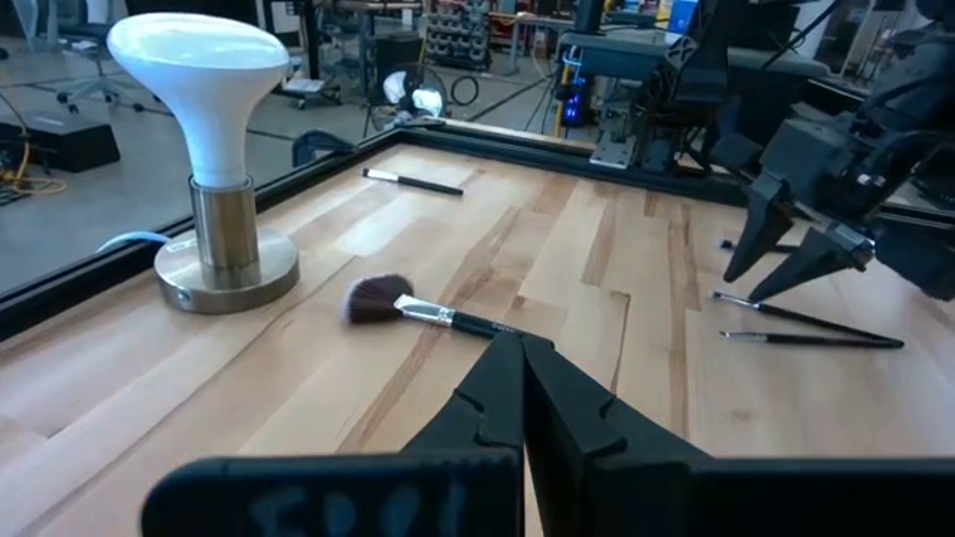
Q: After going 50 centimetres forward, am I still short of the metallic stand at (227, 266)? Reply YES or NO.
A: NO
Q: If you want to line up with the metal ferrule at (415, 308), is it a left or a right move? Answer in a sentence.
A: Horizontally, the metal ferrule at (415, 308) is offset from the gripper to the left.
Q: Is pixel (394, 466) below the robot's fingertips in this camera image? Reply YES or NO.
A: YES.
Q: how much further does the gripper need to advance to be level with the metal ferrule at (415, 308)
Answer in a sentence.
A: Measured along the approach axis, the fingertips are short of the metal ferrule at (415, 308) by 21.6 centimetres.
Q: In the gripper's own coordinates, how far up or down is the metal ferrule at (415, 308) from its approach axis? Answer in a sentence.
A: The up/down offset of the metal ferrule at (415, 308) from the tool axis, in the gripper's frame, is 8.5 centimetres down.
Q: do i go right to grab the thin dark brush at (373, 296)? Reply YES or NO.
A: NO
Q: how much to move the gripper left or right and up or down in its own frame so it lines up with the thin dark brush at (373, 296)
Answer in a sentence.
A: The alignment correction needed for the thin dark brush at (373, 296) in gripper coordinates is 8.8 centimetres left and 7.8 centimetres down.
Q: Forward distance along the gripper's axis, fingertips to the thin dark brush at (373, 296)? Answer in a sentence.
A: In the pointing direction, the distance still to close between the jaws and the thin dark brush at (373, 296) is 22.1 centimetres.
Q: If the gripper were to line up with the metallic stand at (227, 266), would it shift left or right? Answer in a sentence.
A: For alignment with the metallic stand at (227, 266), the direction of travel is left.
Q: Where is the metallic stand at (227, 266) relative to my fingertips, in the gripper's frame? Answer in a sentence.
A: The fingertips will meet the metallic stand at (227, 266) after a gripper-frame move of 19.2 centimetres left, 5.7 centimetres down and 22.7 centimetres forward.
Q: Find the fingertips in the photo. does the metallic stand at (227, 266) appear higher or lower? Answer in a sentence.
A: The metallic stand at (227, 266) is higher in the photo.
